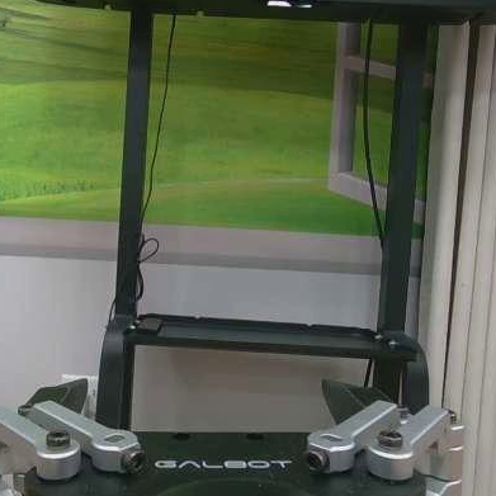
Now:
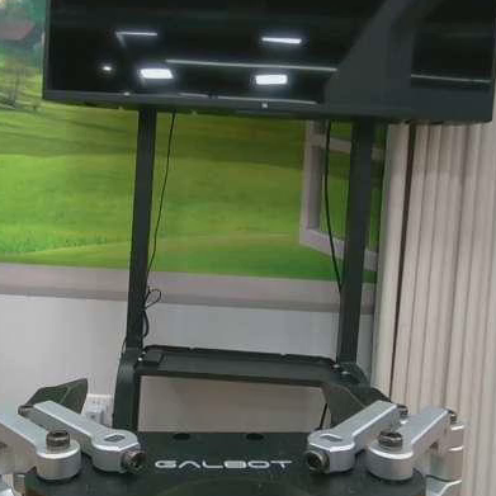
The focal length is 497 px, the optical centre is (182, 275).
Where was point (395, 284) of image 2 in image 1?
[451, 235]
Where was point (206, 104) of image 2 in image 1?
out of view
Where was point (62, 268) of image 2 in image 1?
[38, 221]
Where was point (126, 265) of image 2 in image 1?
[115, 217]
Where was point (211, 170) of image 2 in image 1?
[220, 99]
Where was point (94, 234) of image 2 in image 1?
[77, 178]
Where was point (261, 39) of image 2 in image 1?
out of view
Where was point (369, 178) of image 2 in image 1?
[420, 100]
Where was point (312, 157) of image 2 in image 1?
[344, 83]
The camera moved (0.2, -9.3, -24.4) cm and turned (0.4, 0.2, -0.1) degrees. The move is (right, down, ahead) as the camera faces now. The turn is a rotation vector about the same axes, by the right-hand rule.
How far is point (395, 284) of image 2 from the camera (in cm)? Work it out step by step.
In image 1: (451, 235)
Lens distortion: small
Without the rotation = (451, 235) rotated by (-0.4, -0.2, 0.1) degrees = (449, 239)
Shift in x = 449 - 395 = 54 px
Pixels from centre = 449 - 182 = 267 px
Depth = (focal length · move right - pixels from centre · move ahead) / shift = (497 · 0.2 - 267 · (-24.4)) / 54 = (99.4 - (-6514.8)) / 54 = 6614.2 / 54 = 122.5 cm
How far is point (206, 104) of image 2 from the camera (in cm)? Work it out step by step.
In image 1: out of view, so can't triangulate
Depth ≈ 106.8 cm
